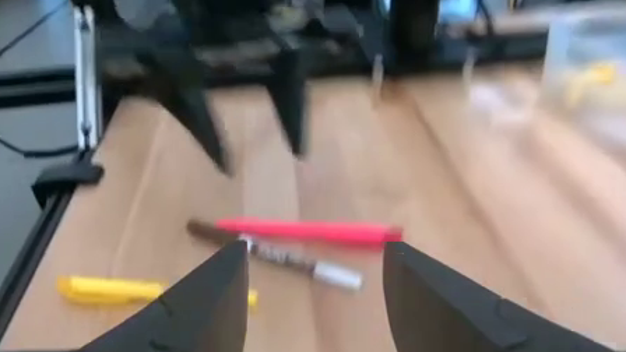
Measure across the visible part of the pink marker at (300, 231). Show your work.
Real span ~ 13.4 cm
Edges: (217, 227), (401, 236)
Span in pixels = sqrt((401 - 217)**2 + (236 - 227)**2) = 184 px
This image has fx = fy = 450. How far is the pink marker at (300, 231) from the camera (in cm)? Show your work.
Distance from the camera = focal length * real span / span in pixels = 450 * 13.4 / 184 = 32.8 cm
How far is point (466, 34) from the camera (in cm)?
56.6
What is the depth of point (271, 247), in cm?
32.4
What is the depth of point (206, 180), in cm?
39.5
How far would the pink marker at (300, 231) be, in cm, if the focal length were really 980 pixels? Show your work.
Distance from the camera = focal length * real span / span in pixels = 980 * 13.4 / 184 = 71.4 cm
